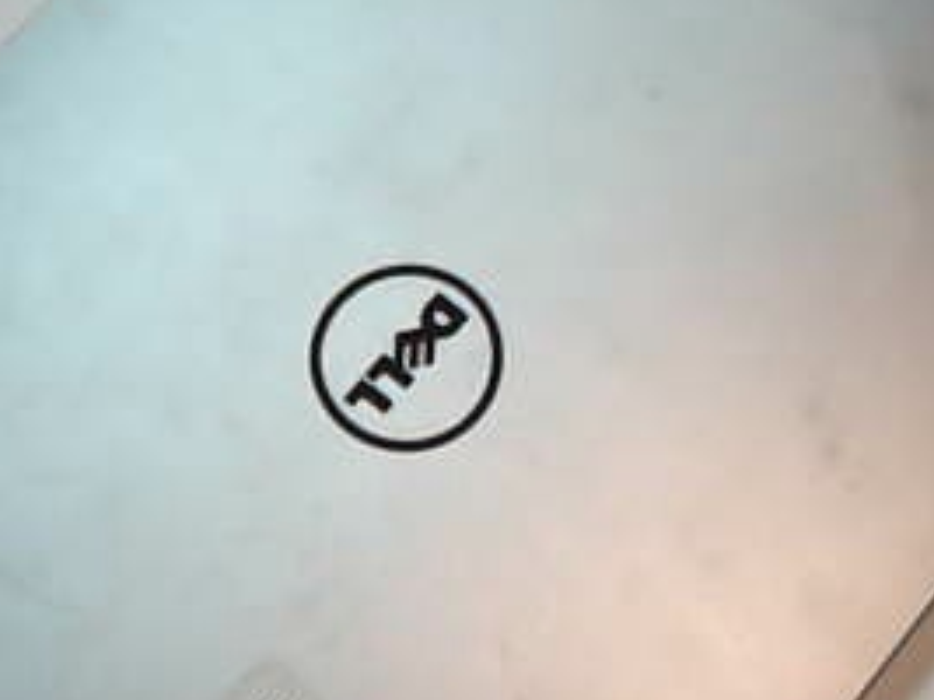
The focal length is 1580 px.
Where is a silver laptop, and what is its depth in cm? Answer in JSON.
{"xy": [379, 432], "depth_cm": 32.5}
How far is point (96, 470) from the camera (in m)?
0.324
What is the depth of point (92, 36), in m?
0.347
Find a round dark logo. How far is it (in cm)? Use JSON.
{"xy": [411, 355], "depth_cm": 32.9}
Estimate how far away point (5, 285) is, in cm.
33.3
